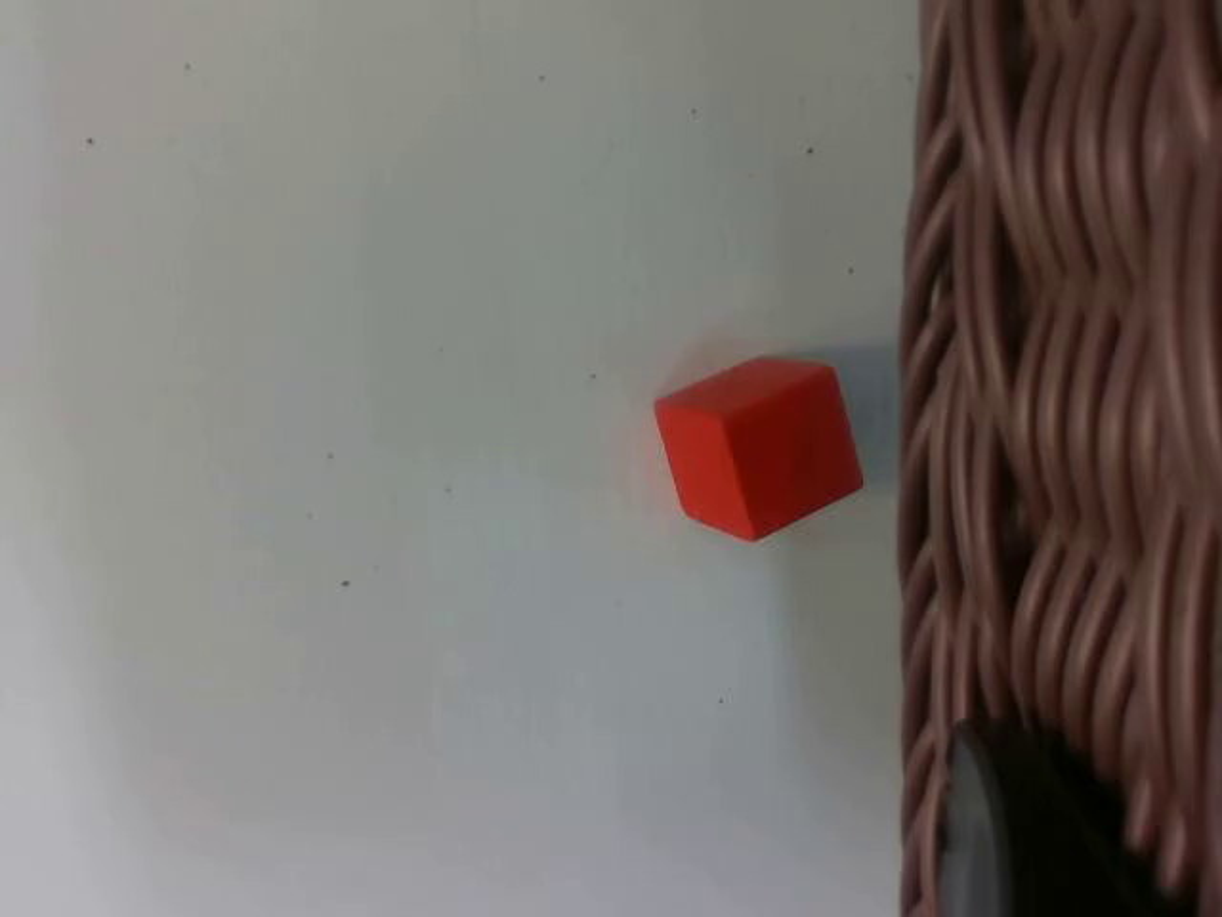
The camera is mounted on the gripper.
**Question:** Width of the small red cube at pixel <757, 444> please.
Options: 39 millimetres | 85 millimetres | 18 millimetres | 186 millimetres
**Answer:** 39 millimetres

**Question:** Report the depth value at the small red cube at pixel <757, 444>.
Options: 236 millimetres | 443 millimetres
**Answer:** 236 millimetres

